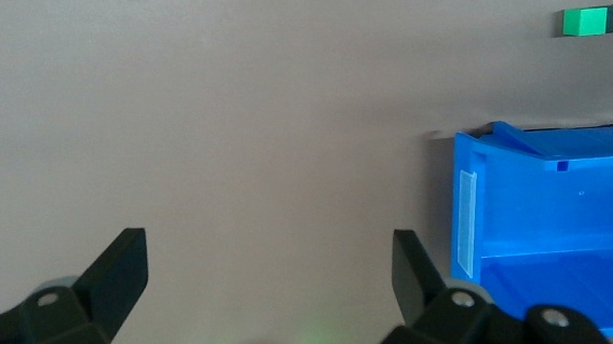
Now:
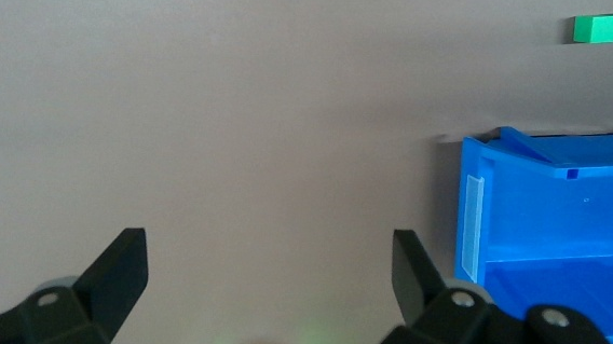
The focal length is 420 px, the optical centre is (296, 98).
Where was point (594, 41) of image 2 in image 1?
[582, 34]
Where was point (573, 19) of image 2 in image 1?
[562, 13]
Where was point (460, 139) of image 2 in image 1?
[452, 135]
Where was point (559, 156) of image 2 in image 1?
[550, 149]
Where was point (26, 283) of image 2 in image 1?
[25, 288]
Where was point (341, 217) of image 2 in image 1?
[337, 215]
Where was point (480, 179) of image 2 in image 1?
[473, 174]
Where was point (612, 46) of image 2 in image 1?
[601, 39]
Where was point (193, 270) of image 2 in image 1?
[191, 271]
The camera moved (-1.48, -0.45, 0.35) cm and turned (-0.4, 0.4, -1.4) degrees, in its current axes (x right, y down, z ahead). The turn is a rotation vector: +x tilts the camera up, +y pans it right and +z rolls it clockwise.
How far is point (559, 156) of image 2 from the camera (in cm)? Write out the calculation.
Same point in image 1: (550, 149)
Lens distortion: small
Without the rotation = (550, 149) rotated by (0.4, -0.4, 1.4) degrees = (545, 152)
Shift in x = 545 - 559 = -14 px
Pixels from centre = 545 - 296 = 249 px
Depth = (focal length · move right - pixels from centre · move ahead) / shift = (420 · (-1.48) - 249 · 0.35) / (-14) = (-621.6 - 87.15) / (-14) = -708.75 / (-14) = 50.6 cm
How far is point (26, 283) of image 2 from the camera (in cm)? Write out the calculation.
Same point in image 1: (25, 288)
Lens distortion: small
Without the rotation = (25, 288) rotated by (0.4, -0.4, 1.4) degrees = (17, 279)
Shift in x = 17 - 26 = -9 px, too small to triangulate
Depth by eye ≈ 65.2 cm
